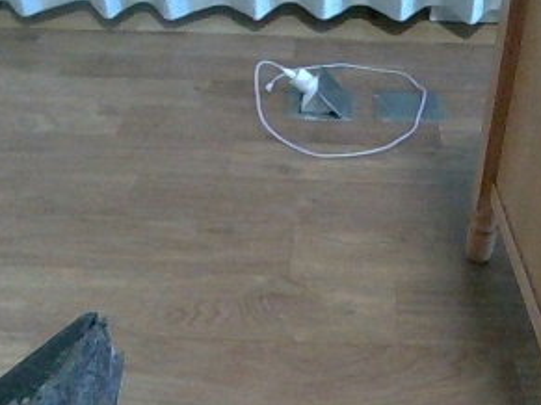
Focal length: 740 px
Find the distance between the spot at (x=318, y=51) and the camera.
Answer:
The camera sees the spot at (x=318, y=51) at a depth of 149.9 cm.
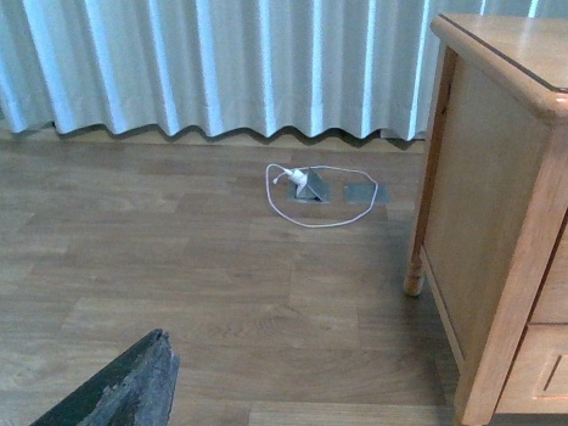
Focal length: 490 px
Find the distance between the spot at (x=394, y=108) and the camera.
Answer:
The camera sees the spot at (x=394, y=108) at a depth of 154.7 cm.
